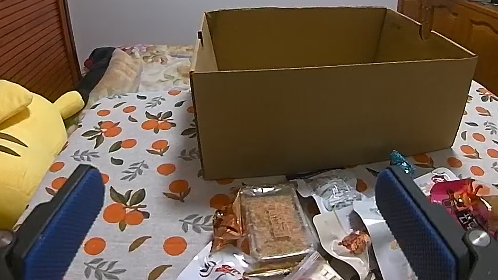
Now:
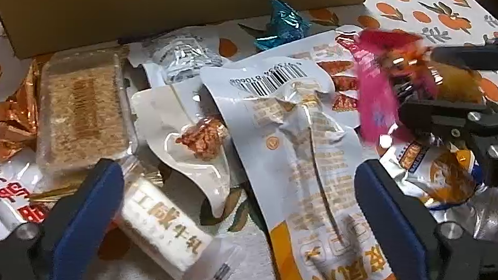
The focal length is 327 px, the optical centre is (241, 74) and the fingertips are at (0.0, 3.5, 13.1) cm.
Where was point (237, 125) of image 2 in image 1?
[376, 235]
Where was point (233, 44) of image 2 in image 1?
[364, 182]
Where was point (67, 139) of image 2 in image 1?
[268, 240]
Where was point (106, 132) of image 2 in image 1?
[294, 237]
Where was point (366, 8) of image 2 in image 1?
[453, 151]
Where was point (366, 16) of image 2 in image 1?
[453, 157]
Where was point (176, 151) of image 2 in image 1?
[338, 249]
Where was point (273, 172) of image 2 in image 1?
[394, 261]
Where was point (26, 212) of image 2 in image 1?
out of view
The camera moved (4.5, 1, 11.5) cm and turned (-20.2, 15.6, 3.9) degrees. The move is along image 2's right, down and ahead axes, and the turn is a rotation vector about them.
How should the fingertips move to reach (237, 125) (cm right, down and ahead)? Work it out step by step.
Same point in image 1: (376, 235)
Lens distortion: too large to triangulate
Estimated depth ≈ 15.2 cm
Right of the camera = (x - centre x) · depth / focal length = (237 - 241) · 15.2 / 327 = -0.2 cm
Down from the camera = (y - centre y) · depth / focal length = (125 - 74) · 15.2 / 327 = 2.4 cm
Offset = (right, down, depth) - fingertips = (-0.2, 2.4, 15.2) - (0.0, 3.5, 13.1) = (-0.2, -1.1, 2.1) cm
Would closing now pinch that exact spot? no
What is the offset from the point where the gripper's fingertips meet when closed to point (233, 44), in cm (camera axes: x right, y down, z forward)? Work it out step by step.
Same point in image 1: (364, 182)
Lens distortion: too large to triangulate
Estimated depth ≈ 23.2 cm
Right of the camera = (x - centre x) · depth / focal length = (233 - 241) · 23.2 / 327 = -0.6 cm
Down from the camera = (y - centre y) · depth / focal length = (44 - 74) · 23.2 / 327 = -2.1 cm
Offset = (right, down, depth) - fingertips = (-0.6, -2.1, 23.2) - (0.0, 3.5, 13.1) = (-0.6, -5.6, 10.1) cm
Would closing now pinch that exact spot? no
